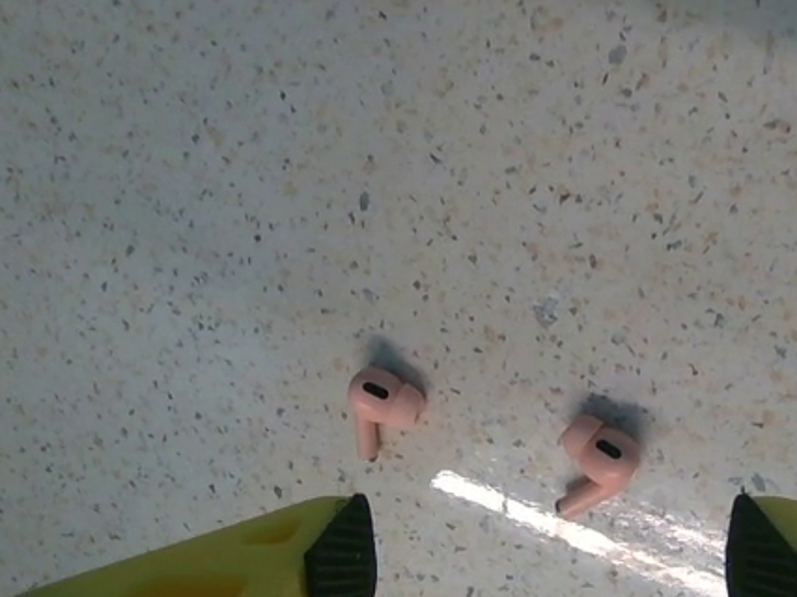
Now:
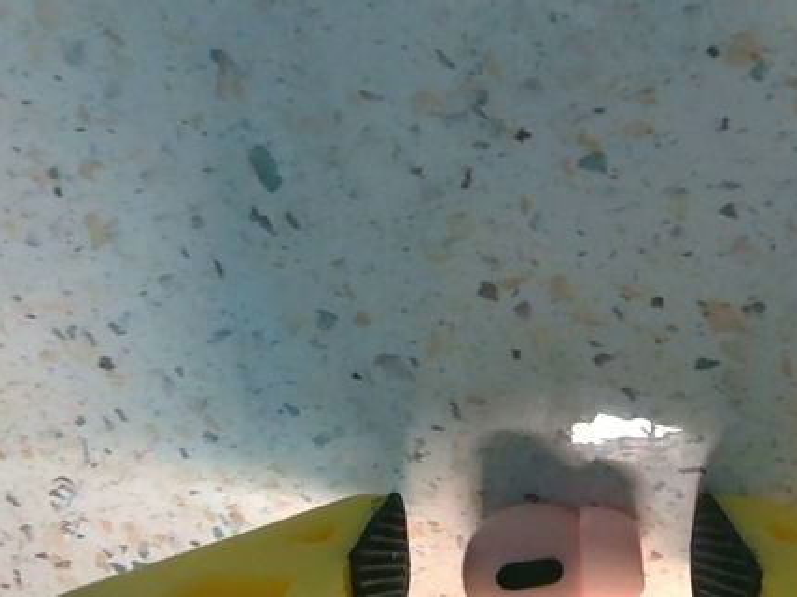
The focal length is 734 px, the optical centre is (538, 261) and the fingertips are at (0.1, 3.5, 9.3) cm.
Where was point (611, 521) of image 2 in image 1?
[415, 394]
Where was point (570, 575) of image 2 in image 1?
[389, 400]
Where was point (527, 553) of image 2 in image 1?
[378, 382]
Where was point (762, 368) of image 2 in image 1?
[495, 361]
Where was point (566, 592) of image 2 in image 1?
[384, 406]
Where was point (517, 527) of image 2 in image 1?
[380, 374]
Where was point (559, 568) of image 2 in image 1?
[386, 394]
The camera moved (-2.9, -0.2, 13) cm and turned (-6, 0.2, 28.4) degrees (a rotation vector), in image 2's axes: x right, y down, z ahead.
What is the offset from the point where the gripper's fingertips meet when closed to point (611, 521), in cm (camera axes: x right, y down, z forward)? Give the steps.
Match in image 1: (415, 394)
Lens distortion: small
Without the rotation = (415, 394) rotated by (6, -0.2, -28.4) degrees = (473, 361)
Disparity in y = 361 - 521 = -160 px
Pixels from centre = 361 - 261 = 100 px
Depth = (focal length * move down - pixels from centre * move ahead) / disparity = (734 * (-0.2) - 100 * 13) / (-160) = (-146.8 - 1300) / (-160) = -1446.8 / (-160) = 9.0 cm
Right of the camera = (x - centre x) * depth / focal length = (611 - 538) * 9.0 / 734 = 0.9 cm
Down from the camera = (y - centre y) * depth / focal length = (521 - 261) * 9.0 / 734 = 3.2 cm
Offset = (right, down, depth) - fingertips = (0.9, 3.2, 9.0) - (0.1, 3.5, 9.3) = (0.8, -0.3, -0.3) cm
Would the fingertips close on that exact spot? yes
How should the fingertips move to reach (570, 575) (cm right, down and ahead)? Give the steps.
Match in image 1: (389, 400)
Lens distortion: small
Without the rotation = (389, 400) rotated by (6, -0.2, -28.4) degrees = (453, 378)
Disparity in y = 378 - 575 = -197 px
Pixels from centre = 378 - 261 = 117 px
Depth = (focal length * move down - pixels from centre * move ahead) / disparity = (734 * (-0.2) - 117 * 13) / (-197) = (-146.8 - 1521) / (-197) = -1667.8 / (-197) = 8.5 cm
Right of the camera = (x - centre x) * depth / focal length = (570 - 538) * 8.5 / 734 = 0.4 cm
Down from the camera = (y - centre y) * depth / focal length = (575 - 261) * 8.5 / 734 = 3.6 cm
Offset = (right, down, depth) - fingertips = (0.4, 3.6, 8.5) - (0.1, 3.5, 9.3) = (0.3, 0.1, -0.8) cm
Would the fingertips close on that exact spot? yes
